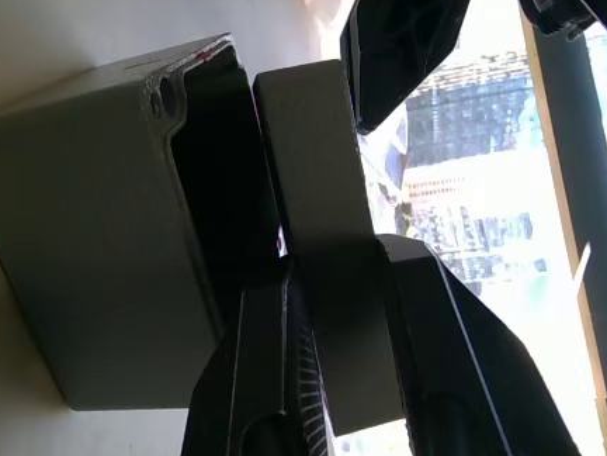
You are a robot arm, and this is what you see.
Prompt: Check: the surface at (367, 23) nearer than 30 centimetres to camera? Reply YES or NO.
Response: YES

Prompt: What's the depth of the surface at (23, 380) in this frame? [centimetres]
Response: 9.9

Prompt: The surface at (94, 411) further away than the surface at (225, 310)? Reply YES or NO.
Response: YES

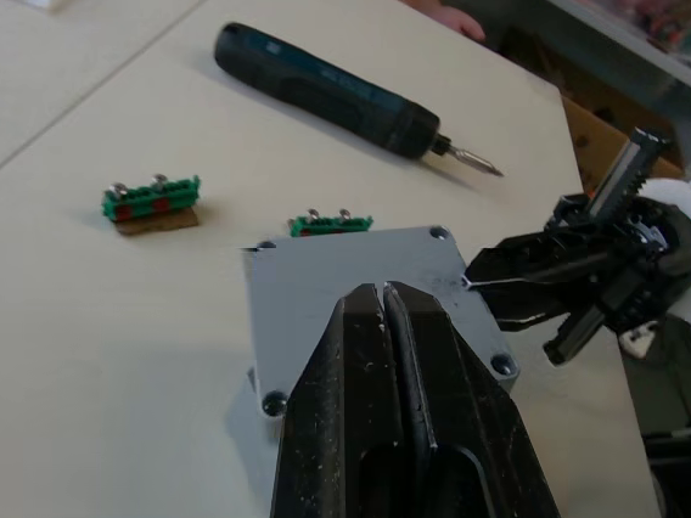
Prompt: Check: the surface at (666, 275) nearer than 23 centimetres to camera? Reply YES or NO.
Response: YES

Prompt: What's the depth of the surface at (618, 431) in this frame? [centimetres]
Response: 28.9

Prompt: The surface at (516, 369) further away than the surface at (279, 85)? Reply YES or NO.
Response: NO

